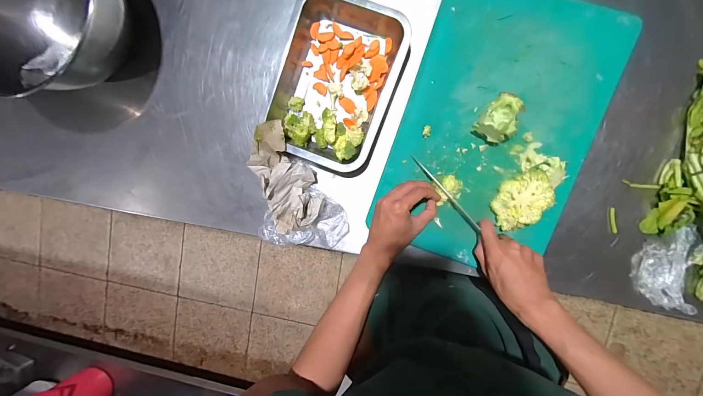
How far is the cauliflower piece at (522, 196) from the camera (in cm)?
47.2
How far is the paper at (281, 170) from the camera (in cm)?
52.3
